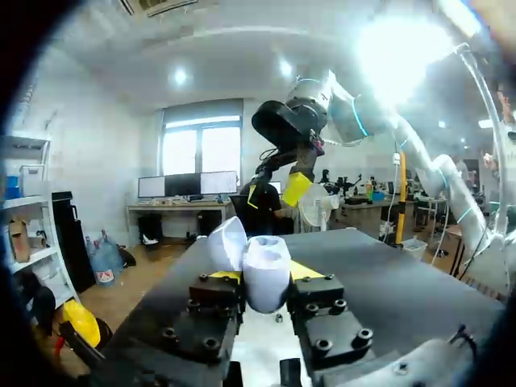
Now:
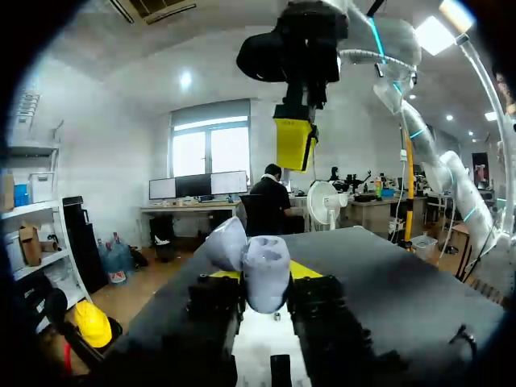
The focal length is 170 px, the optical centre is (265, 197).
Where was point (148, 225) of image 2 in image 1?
[137, 224]
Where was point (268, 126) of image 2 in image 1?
hidden
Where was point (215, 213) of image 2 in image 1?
[204, 213]
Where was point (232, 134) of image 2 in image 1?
[224, 133]
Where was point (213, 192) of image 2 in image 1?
[202, 191]
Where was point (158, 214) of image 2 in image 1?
[147, 212]
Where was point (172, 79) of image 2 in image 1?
[167, 76]
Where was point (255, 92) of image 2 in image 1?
[249, 92]
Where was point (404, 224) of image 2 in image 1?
[394, 227]
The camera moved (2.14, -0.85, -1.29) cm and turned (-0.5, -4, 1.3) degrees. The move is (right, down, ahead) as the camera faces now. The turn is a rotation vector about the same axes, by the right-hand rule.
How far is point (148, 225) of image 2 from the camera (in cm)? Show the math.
Same point in image 1: (137, 224)
Lens distortion: too large to triangulate
Depth ≈ 244.7 cm
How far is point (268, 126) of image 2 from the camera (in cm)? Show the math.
Same point in image 1: hidden, so can't triangulate
Depth ≈ 282.5 cm
